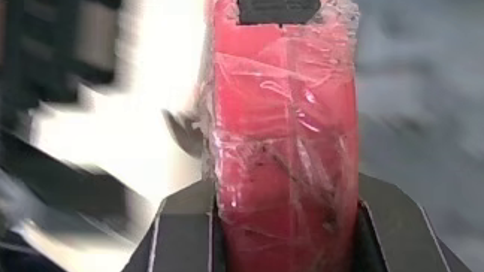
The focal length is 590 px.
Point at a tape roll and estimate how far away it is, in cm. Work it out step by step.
Position in the image: (278, 159)
Endpoints: (208, 157), (357, 157)
Size in pixels = 357 − 208 = 149 px
Real size ≈ 1.9 cm
Depth = focal length × real size / size in pixels = 590 × 1.9 / 149 = 7.5 cm
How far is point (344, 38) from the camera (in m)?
0.076
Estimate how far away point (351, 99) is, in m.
0.073
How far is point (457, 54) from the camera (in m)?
0.199
